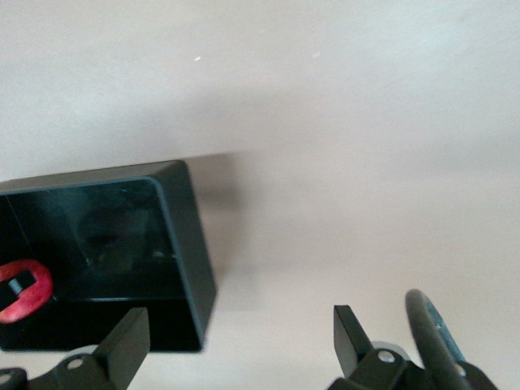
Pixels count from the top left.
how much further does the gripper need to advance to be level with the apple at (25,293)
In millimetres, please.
252 mm.

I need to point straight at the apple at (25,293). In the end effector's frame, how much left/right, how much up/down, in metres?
0.308 m to the left, 0.102 m down.

